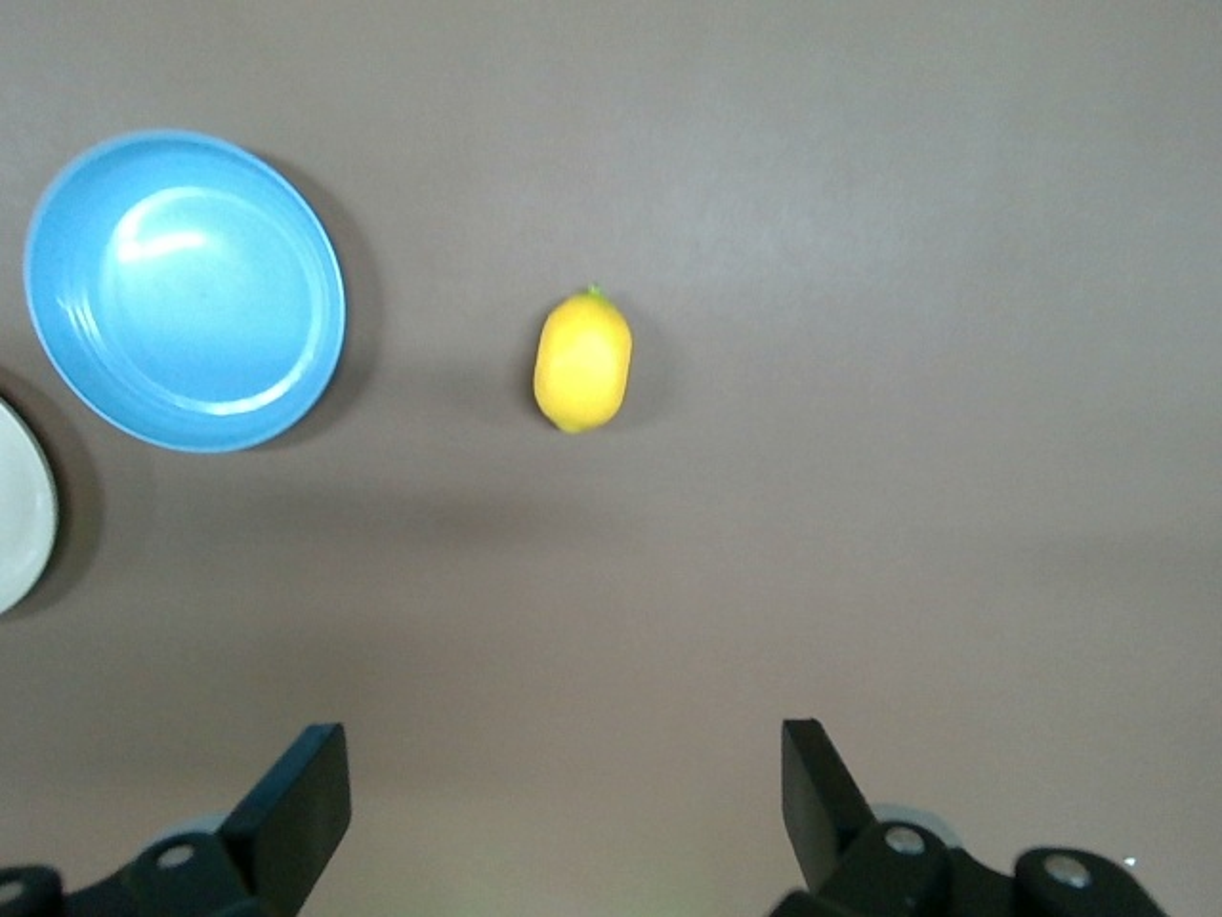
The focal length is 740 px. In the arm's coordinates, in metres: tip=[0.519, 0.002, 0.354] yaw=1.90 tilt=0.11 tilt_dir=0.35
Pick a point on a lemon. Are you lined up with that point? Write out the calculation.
Lemon: at (583, 358)
Where the gripper would land: (592, 432)
Error right in the image ≈ -0.004 m
Error up in the image ≈ 0.056 m
Image right, in the arm's axes = (cos(yaw), sin(yaw)) = (cos(1.90), sin(1.90)) = (-0.323, 0.946)
Image up, in the arm's axes = (-sin(yaw), cos(yaw)) = (-0.946, -0.323)
Move = error right · image right + error up · image up = -0.004 · (-0.323, 0.946) + 0.056 · (-0.946, -0.323) = (-0.052, -0.022) m
New position = tip + move = (0.519, 0.002) + (-0.052, -0.022) = (0.467, -0.020) m
Length of the move = √((-0.052)² + (-0.022)²) = 0.056 m
Lined up (within 0.02 m)? 0.056 ≥ 0.02, so no
